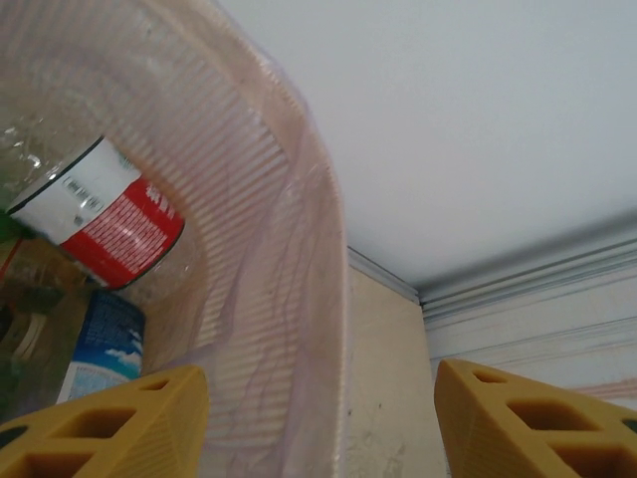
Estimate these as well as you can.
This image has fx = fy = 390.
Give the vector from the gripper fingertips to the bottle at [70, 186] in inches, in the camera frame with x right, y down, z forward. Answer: (-4.7, -2.3, 3.6)
